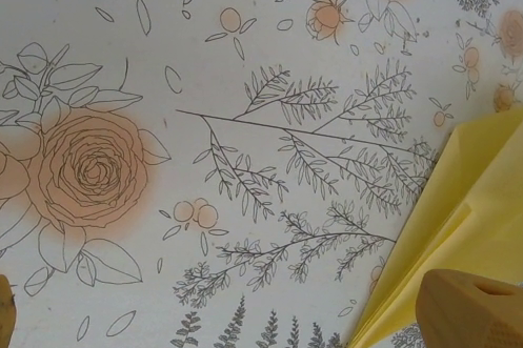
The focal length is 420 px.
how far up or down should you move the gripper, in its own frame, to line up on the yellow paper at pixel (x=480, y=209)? 45 mm down
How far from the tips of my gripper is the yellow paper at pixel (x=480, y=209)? 169 mm
